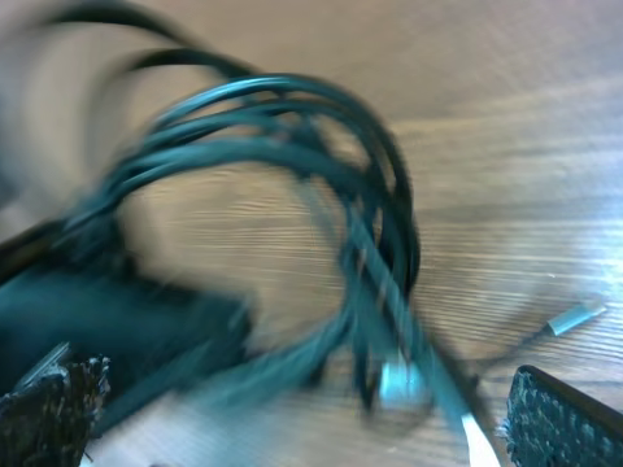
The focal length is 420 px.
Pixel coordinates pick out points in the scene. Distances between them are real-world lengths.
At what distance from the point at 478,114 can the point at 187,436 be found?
1.438 ft

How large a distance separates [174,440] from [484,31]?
20.14 inches

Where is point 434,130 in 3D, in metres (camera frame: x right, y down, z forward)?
(0.091, -0.077, 0.313)

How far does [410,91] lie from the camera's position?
331mm

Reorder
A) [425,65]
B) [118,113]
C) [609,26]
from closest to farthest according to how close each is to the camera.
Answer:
1. [609,26]
2. [425,65]
3. [118,113]

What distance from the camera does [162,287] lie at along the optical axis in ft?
0.48

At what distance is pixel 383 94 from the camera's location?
349 millimetres

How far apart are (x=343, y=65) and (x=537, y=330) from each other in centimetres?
27.3

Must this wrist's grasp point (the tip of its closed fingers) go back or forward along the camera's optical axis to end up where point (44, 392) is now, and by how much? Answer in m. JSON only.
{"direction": "back", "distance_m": 0.019}

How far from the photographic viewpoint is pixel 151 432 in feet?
1.71

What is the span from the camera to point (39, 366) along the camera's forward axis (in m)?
0.13

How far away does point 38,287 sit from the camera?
0.432 feet

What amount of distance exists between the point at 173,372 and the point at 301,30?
39.4 cm

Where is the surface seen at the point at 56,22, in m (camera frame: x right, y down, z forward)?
(-0.499, -0.413, 0.809)

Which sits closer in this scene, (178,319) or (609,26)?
(178,319)

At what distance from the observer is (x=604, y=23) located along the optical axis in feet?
0.81

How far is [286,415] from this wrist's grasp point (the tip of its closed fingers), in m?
0.31

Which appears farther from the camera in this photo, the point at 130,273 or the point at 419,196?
the point at 419,196

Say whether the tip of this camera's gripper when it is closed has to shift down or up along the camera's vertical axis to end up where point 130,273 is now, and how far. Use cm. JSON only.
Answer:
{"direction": "up", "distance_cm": 2.0}

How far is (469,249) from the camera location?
282 millimetres

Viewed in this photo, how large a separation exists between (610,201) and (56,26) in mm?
962

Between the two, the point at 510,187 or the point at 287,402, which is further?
the point at 287,402

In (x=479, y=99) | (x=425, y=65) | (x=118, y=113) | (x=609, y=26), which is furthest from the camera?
(x=118, y=113)

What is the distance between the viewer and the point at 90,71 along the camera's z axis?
2.797 feet

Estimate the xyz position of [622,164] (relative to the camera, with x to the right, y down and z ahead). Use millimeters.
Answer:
(170, -38, 230)

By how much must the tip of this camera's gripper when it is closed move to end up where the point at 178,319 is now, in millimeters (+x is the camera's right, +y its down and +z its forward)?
(-42, -6, 42)

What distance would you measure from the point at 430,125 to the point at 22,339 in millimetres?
282
